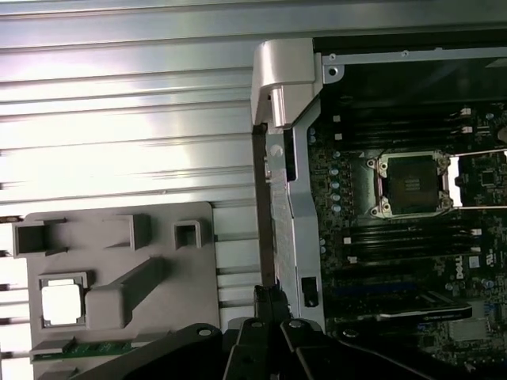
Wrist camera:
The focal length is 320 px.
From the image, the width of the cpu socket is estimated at 84 mm.
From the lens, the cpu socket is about 358 mm away.
